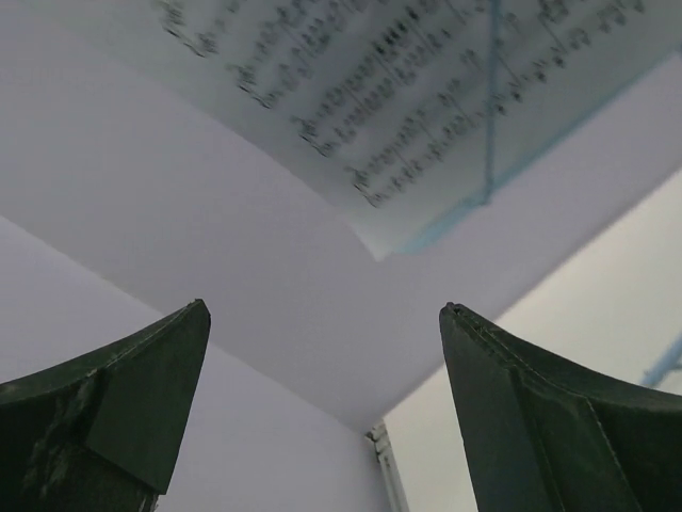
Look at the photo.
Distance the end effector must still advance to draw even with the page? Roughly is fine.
Approximately 121mm

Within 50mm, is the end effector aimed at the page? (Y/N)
Y

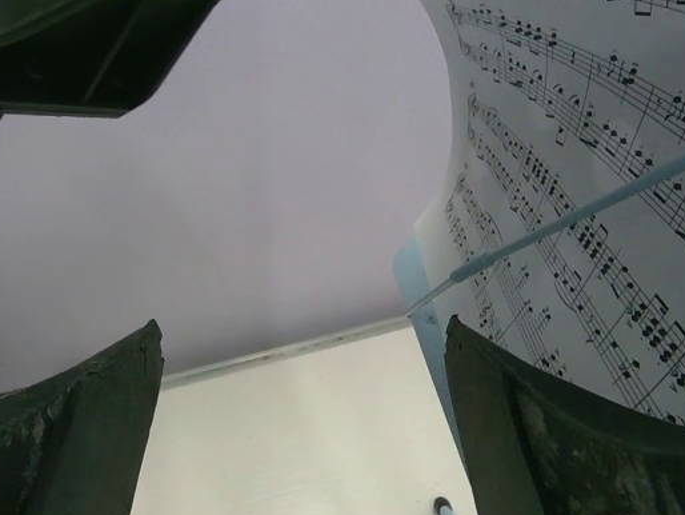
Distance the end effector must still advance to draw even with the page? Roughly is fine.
Approximately 59mm

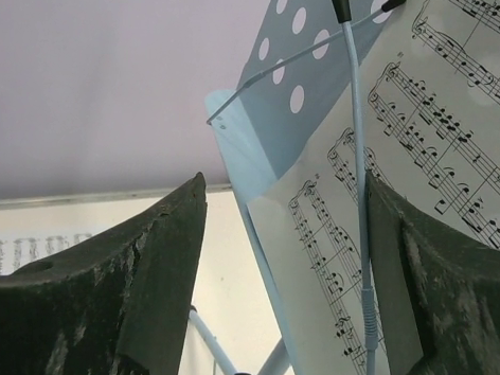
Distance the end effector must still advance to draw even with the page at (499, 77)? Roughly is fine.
Approximately 36mm

